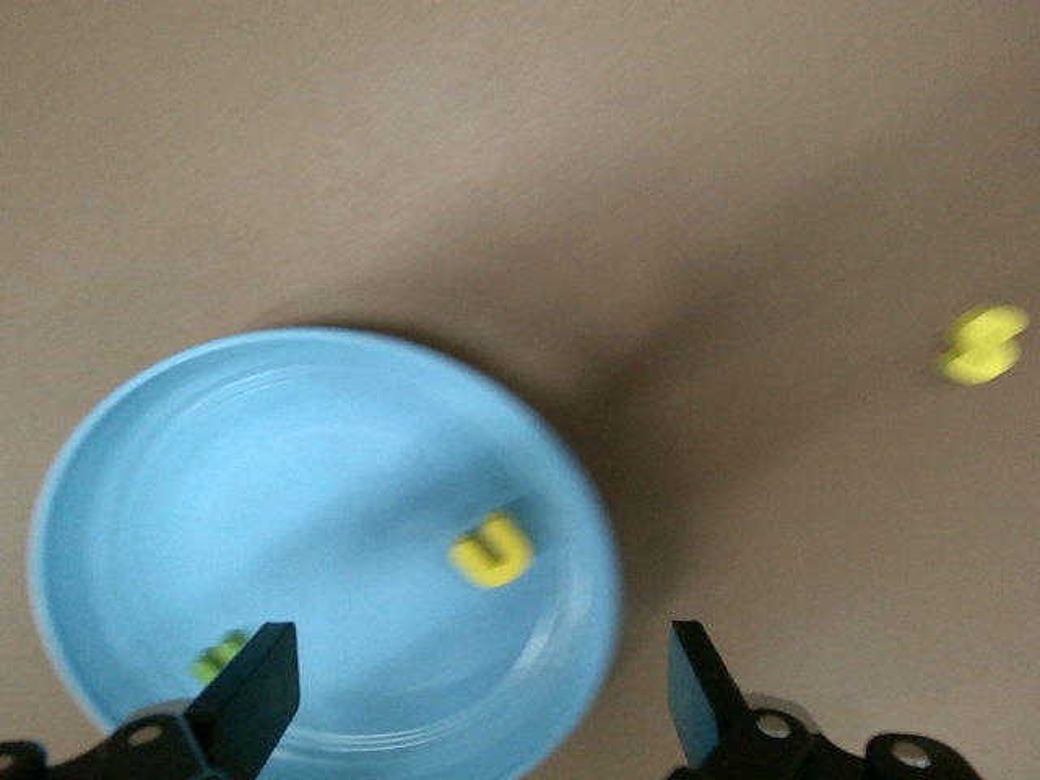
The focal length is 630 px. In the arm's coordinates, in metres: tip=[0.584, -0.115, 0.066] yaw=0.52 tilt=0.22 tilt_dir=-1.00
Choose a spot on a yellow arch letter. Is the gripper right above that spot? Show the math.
Yellow arch letter: pixel (491, 551)
Where the gripper would land: (493, 518)
Gap right in the image ~ -0.001 m
Gap up in the image ~ -0.014 m
Image right, in the arm's axes = (cos(yaw), sin(yaw)) = (cos(0.52), sin(0.52)) = (0.868, 0.497)
Image up, in the arm's axes = (-sin(yaw), cos(yaw)) = (-0.497, 0.868)
Move = gap right * image right + gap up * image up = -0.001 * (0.868, 0.497) + (-0.014) * (-0.497, 0.868) = (0.006, -0.013) m
Goal = tip + move = (0.584, -0.115) + (0.006, -0.013) = (0.590, -0.128) m
Distance to move = sqrt(0.006**2 + (-0.013)**2) = 0.014 m
Lined up (within 0.02 m)? 0.014 < 0.02, so yes
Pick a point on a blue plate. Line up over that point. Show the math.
Blue plate: pixel (246, 472)
Where the gripper would land: (493, 518)
Gap right in the image ~ -0.089 m
Gap up in the image ~ 0.016 m
Image right, in the arm's axes = (cos(yaw), sin(yaw)) = (cos(0.52), sin(0.52)) = (0.868, 0.497)
Image up, in the arm's axes = (-sin(yaw), cos(yaw)) = (-0.497, 0.868)
Move = gap right * image right + gap up * image up = -0.089 * (0.868, 0.497) + 0.016 * (-0.497, 0.868) = (-0.085, -0.030) m
Goal = tip + move = (0.584, -0.115) + (-0.085, -0.030) = (0.499, -0.145) m
Distance to move = sqrt((-0.085)**2 + (-0.030)**2) = 0.090 m
Already lined up (within 0.02 m)? 0.090 >= 0.02, so no
